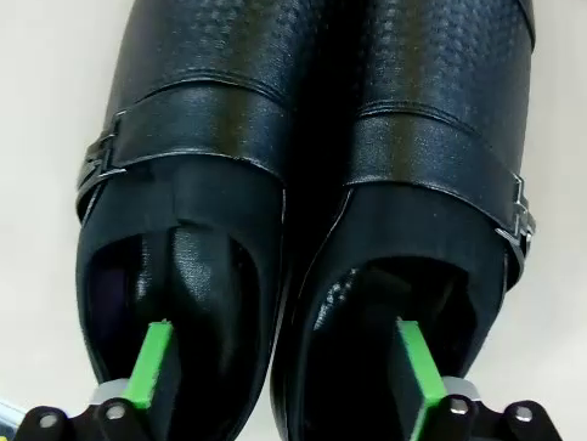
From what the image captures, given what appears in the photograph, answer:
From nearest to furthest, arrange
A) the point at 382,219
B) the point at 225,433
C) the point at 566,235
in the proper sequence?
the point at 382,219 < the point at 225,433 < the point at 566,235

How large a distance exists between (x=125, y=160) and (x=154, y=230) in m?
0.022

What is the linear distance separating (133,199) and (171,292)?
2.9cm

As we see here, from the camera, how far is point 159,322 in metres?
0.121

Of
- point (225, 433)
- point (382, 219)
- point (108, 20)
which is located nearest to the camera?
point (382, 219)

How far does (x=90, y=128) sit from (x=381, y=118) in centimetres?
14.9

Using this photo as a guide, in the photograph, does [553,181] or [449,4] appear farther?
[553,181]

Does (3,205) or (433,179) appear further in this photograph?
(3,205)

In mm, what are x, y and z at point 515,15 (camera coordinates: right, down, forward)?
(84, -76, 137)

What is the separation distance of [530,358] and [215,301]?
0.202 m

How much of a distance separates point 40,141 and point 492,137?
207 mm

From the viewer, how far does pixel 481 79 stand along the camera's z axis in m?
0.123

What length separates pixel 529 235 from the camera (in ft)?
0.422

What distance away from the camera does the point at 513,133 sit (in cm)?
13.1

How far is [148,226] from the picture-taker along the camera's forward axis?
0.377 feet

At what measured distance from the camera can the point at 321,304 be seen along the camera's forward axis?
0.364ft

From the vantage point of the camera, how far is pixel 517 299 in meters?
0.215

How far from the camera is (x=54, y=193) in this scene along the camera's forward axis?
20.7cm

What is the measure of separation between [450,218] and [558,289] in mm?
157

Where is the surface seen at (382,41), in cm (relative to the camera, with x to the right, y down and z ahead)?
(2.7, -5.4, 12.5)

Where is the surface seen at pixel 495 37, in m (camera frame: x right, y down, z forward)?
(0.069, -0.062, 0.130)

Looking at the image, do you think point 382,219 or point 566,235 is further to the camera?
point 566,235

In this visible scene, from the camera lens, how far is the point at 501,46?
0.431 feet
